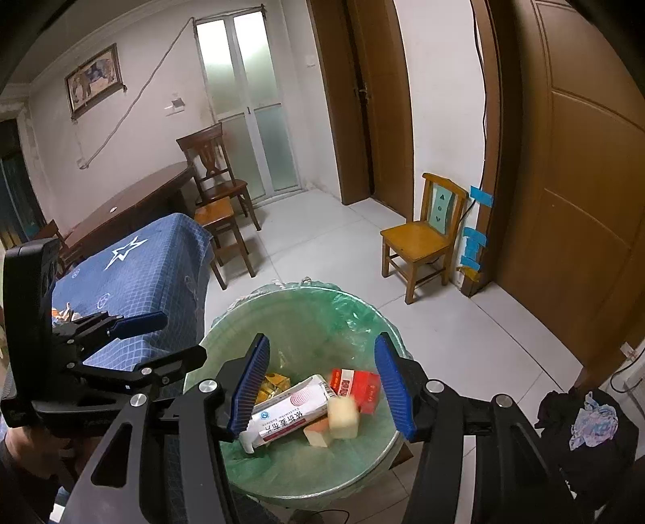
The z-distance from the camera to pixel (x=453, y=128) is 78.3 centimeters.
Of pixel (x=442, y=210) and pixel (x=284, y=346), the one sitting further away is pixel (x=442, y=210).
Pixel (x=269, y=181) is farther from the camera than pixel (x=227, y=306) by 98.4 centimeters.
A straight line from pixel (x=442, y=210) to pixel (x=284, y=346) would be 101.4 centimeters long.
Measured from the camera, pixel (x=326, y=253) is 162.5 centimeters away.
